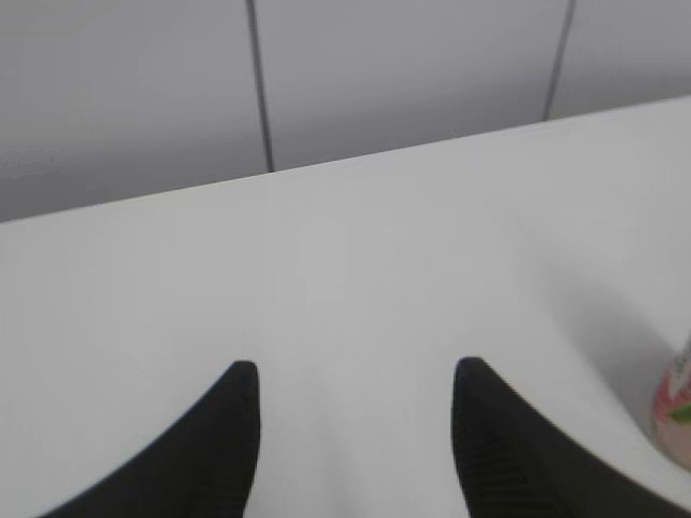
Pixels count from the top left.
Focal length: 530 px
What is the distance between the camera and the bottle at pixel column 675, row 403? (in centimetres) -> 29.0
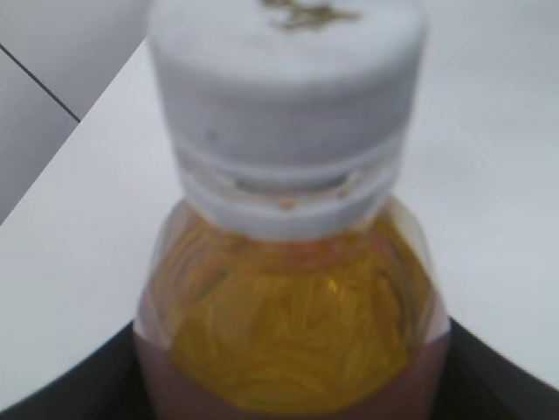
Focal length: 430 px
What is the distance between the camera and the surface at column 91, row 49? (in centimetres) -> 57.3
